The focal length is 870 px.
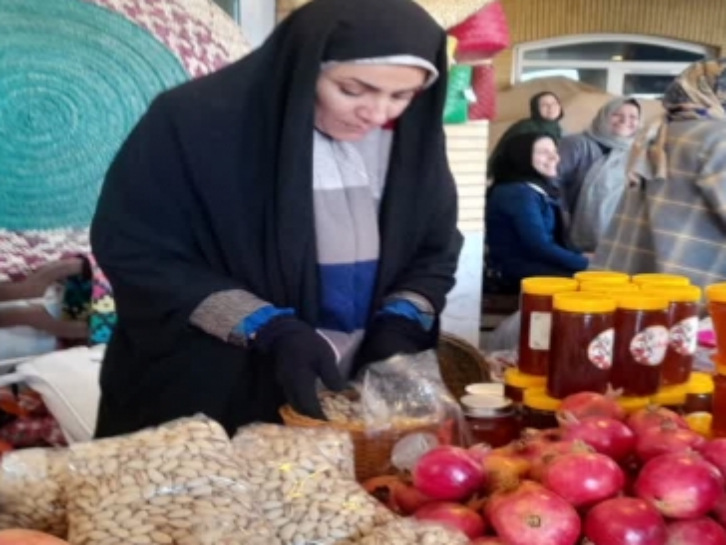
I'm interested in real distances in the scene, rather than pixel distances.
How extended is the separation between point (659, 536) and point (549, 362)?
0.43 metres

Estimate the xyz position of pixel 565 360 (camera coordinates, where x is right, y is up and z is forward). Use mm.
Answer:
(300, -130, 1270)

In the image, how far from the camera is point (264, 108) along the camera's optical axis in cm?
160

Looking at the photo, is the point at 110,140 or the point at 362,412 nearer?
the point at 362,412

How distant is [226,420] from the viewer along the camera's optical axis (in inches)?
66.2

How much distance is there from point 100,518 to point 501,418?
2.24ft

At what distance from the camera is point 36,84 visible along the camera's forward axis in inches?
96.7

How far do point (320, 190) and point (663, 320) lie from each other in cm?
69

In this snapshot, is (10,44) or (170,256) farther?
(10,44)

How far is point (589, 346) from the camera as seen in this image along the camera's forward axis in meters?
1.26

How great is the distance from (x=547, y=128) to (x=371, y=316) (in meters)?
2.76

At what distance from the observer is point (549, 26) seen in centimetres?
914

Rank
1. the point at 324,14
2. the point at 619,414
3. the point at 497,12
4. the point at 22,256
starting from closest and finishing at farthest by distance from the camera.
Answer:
the point at 619,414, the point at 324,14, the point at 22,256, the point at 497,12

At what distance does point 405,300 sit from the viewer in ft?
5.54

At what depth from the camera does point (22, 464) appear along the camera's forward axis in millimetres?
923

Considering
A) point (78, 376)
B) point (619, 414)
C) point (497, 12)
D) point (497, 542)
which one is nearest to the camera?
point (497, 542)

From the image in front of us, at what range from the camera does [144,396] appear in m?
1.72

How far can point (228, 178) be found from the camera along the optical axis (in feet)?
5.24

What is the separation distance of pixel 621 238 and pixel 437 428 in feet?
5.68

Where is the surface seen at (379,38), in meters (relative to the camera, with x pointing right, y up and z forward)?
(0.03, 0.39, 1.47)

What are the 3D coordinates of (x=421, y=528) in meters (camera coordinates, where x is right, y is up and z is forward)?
(0.06, -0.25, 0.86)

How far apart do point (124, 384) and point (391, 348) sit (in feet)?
1.75

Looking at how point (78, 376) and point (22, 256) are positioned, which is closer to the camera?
point (78, 376)
